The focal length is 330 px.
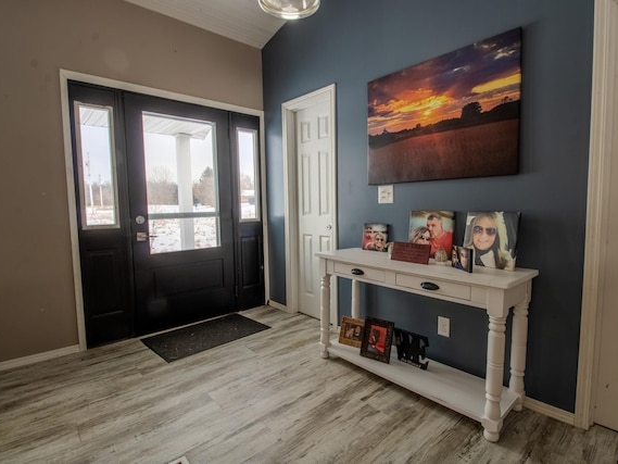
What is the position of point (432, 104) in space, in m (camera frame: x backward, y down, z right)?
(-2.12, -0.83, 0.81)

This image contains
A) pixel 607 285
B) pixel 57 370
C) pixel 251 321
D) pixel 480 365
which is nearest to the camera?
pixel 607 285

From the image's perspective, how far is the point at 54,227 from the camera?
8.42ft

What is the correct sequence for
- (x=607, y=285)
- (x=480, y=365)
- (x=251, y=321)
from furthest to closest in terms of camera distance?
(x=251, y=321) → (x=480, y=365) → (x=607, y=285)

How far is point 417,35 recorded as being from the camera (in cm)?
220

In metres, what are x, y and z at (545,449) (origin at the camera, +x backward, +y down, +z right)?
(-1.52, 1.02, 1.11)

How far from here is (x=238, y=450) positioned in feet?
5.20

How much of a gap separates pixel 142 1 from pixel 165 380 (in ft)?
9.98

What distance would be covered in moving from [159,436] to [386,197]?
2.04 m

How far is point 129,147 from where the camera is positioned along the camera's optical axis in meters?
2.85

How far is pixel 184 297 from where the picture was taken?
128 inches

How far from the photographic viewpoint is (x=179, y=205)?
3.16 m

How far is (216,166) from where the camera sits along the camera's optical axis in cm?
334

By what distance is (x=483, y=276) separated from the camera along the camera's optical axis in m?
1.63

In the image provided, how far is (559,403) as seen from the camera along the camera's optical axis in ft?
5.64

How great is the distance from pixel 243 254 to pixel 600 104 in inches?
122

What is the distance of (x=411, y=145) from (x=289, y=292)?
2.01m

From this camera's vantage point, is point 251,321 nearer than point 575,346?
No

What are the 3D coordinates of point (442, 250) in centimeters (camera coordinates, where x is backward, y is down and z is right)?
(-199, 11, 82)

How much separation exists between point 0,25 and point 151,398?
2723 mm

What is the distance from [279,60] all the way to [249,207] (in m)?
1.55

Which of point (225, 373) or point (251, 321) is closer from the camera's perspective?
point (225, 373)

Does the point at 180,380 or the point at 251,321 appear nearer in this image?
the point at 180,380
